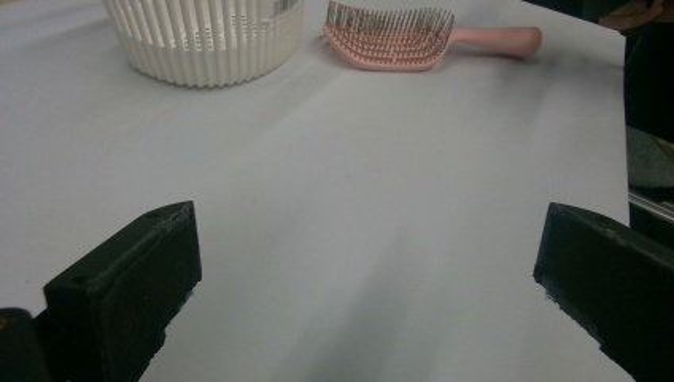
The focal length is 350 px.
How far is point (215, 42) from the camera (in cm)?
22.6
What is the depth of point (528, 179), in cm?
24.2
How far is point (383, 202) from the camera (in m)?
0.21
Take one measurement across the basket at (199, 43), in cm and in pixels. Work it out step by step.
Physical span ≈ 12.9 cm
Edge pixels: (121, 43), (298, 43)
Span in the image = 298 - 121 = 177 px
